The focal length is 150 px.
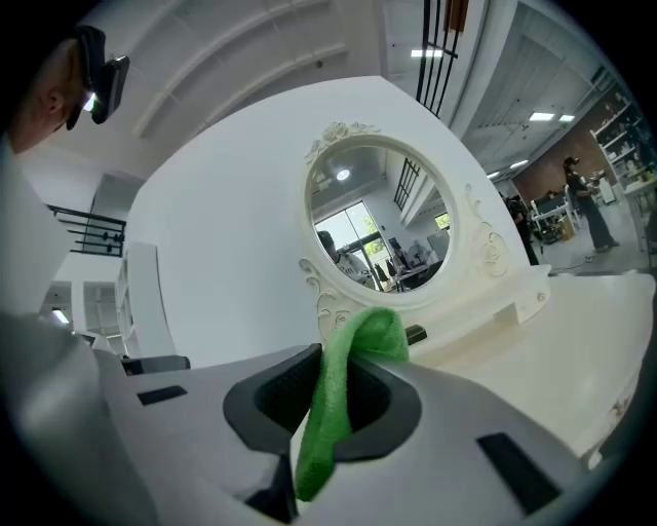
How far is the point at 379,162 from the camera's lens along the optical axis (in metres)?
0.512

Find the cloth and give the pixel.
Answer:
[326, 433]

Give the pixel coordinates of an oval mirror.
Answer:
[385, 231]

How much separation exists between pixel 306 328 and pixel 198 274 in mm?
632

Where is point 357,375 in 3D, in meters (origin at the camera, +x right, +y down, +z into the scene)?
(0.016, 0.064, 0.079)

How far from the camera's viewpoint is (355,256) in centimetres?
49.3

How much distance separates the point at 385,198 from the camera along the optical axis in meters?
0.508

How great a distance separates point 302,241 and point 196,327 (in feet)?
2.474

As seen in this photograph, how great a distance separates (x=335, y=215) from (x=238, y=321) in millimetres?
579

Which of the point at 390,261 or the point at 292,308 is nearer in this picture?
the point at 390,261

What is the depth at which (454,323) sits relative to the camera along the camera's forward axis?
30.9 centimetres

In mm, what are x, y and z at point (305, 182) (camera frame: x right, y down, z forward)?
(-90, -295, 502)

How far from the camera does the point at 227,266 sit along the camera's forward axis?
0.604 meters

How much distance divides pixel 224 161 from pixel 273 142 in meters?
0.337

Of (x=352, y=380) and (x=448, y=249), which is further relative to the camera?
(x=448, y=249)

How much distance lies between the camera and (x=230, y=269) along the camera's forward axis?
0.598m

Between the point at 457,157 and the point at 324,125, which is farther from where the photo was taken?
the point at 324,125

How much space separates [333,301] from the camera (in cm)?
46.0

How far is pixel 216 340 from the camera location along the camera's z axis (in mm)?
605
